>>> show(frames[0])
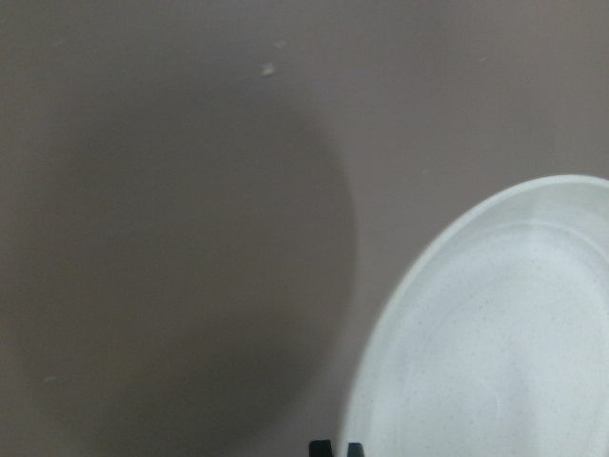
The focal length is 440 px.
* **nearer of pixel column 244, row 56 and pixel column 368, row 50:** pixel column 244, row 56
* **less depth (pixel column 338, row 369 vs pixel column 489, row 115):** pixel column 338, row 369
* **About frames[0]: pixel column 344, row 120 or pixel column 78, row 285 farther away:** pixel column 344, row 120
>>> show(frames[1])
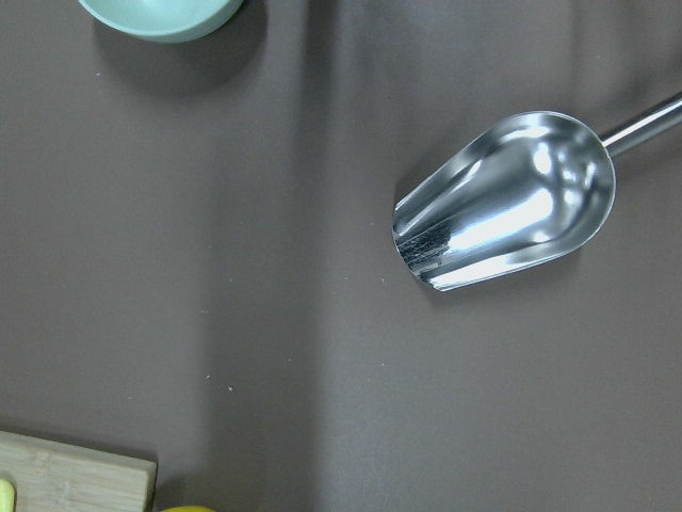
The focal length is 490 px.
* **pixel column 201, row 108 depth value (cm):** 37
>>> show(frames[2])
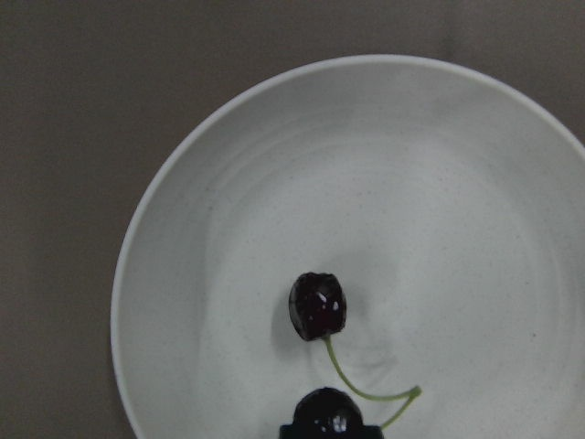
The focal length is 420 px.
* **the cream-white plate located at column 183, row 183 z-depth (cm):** 16
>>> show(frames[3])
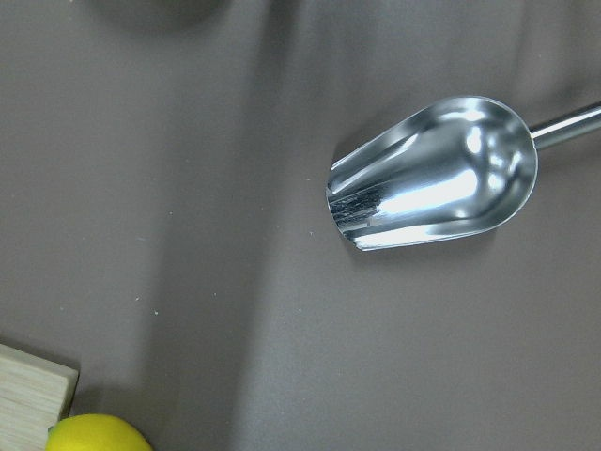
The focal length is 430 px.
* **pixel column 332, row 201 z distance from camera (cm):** 34
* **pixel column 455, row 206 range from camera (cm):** 32
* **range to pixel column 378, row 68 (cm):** 34
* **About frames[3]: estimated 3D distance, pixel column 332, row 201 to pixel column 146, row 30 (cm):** 20
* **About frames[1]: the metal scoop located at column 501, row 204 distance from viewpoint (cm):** 34
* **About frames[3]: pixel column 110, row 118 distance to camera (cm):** 35
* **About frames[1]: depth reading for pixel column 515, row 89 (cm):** 35
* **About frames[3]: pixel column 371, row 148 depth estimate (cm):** 32
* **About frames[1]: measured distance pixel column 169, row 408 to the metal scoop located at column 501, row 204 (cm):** 29
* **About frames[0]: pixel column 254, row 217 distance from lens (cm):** 26
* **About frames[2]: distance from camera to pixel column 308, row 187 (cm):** 18
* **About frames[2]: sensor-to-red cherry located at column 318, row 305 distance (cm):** 16
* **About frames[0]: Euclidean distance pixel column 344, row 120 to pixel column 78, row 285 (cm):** 19
